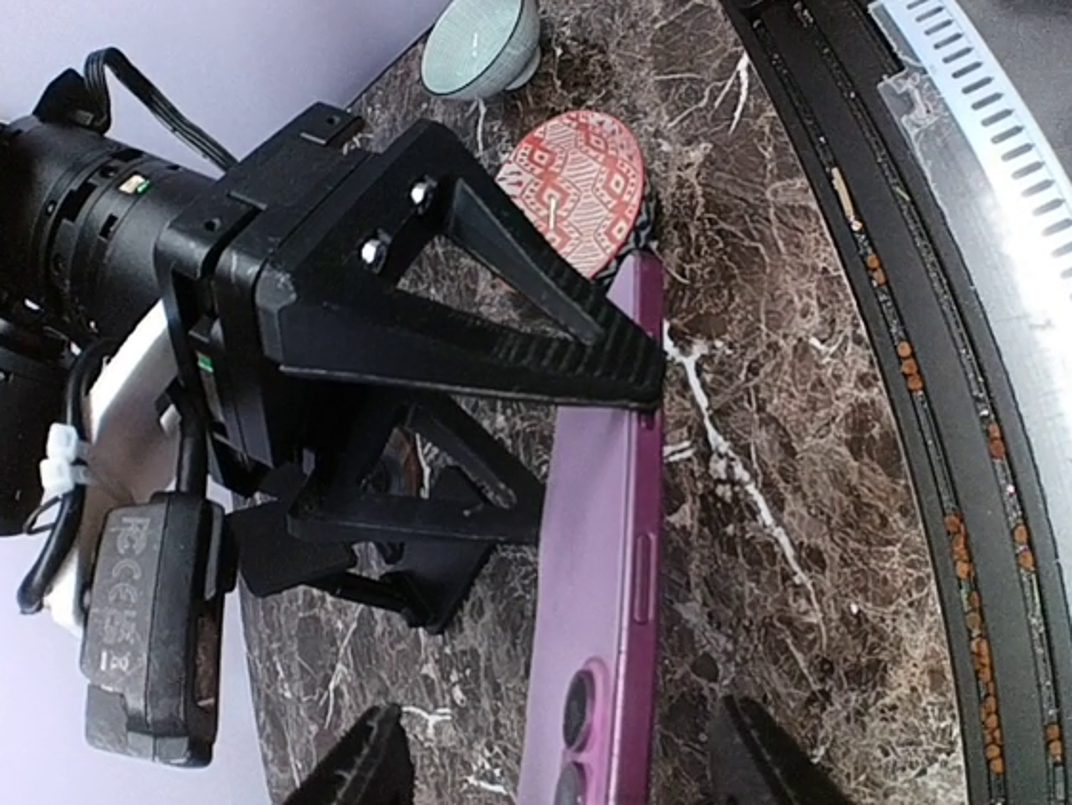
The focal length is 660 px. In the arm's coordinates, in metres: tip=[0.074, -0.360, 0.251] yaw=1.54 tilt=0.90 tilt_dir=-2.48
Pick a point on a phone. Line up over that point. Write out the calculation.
Phone: at (586, 765)
Where the gripper would land: (606, 718)
Error right in the image: about -0.005 m
Error up in the image: about -0.009 m
Image right, in the arm's axes = (cos(yaw), sin(yaw)) = (cos(1.54), sin(1.54)) = (0.031, 1.000)
Image up, in the arm's axes = (-sin(yaw), cos(yaw)) = (-1.000, 0.031)
Move = error right * image right + error up * image up = -0.005 * (0.031, 1.000) + (-0.009) * (-1.000, 0.031) = (0.009, -0.005) m
New position = tip + move = (0.074, -0.360) + (0.009, -0.005) = (0.083, -0.365) m
Length of the move = sqrt(0.009^2 + (-0.005)^2) = 0.010 m
Lined up already (within 0.02 m)? 0.010 < 0.02, so yes
